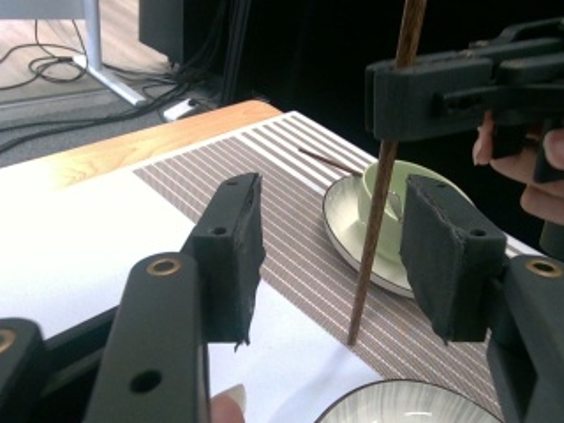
What's the camera depth reading for the surface at column 6, row 148, in m? Roughly 1.367 m.
How much distance lies between the surface at column 279, row 222 and the surface at column 185, row 57, point to point, in m? Roughly 1.652 m.
Compute the depth of the surface at column 279, row 222 in camera coordinates. Give it in m. Roughly 0.399 m.
